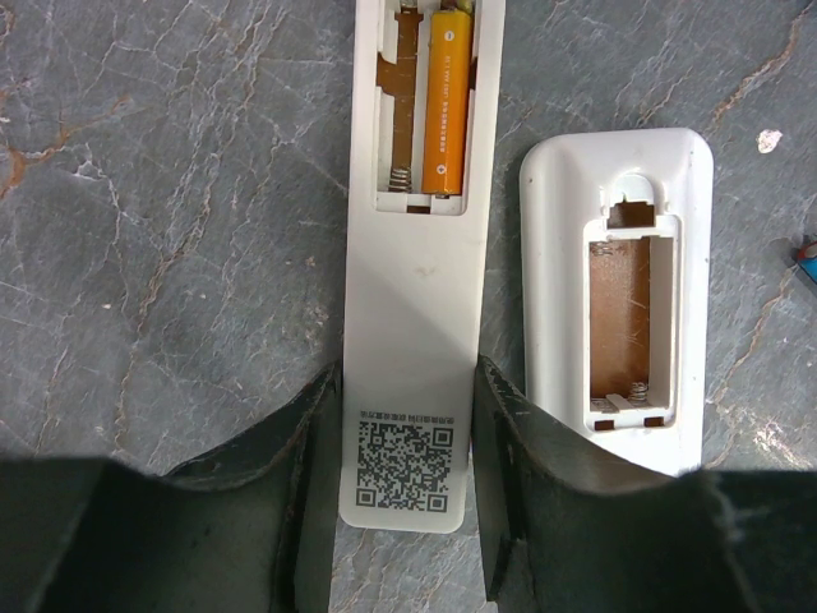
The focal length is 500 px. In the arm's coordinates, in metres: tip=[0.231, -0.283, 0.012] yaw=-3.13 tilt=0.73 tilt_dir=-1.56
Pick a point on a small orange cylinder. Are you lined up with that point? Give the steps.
Small orange cylinder: at (449, 50)
Where the gripper would land if it went straight down: (408, 373)
Offset right in the image ≈ 0.012 m
Offset up in the image ≈ 0.085 m
Image right, in the arm's axes = (cos(yaw), sin(yaw)) = (cos(-3.13), sin(-3.13)) = (-1.000, -0.012)
Image up, in the arm's axes = (-sin(yaw), cos(yaw)) = (0.012, -1.000)
Move = offset right × image right + offset up × image up = 0.012 × (-1.000, -0.012) + 0.085 × (0.012, -1.000) = (-0.011, -0.085) m
New position = tip + move = (0.231, -0.283) + (-0.011, -0.085) = (0.220, -0.368) m
Length of the move = √((-0.011)² + (-0.085)²) = 0.086 m
Lined up (within 0.02 m)? 0.086 ≥ 0.02, so no
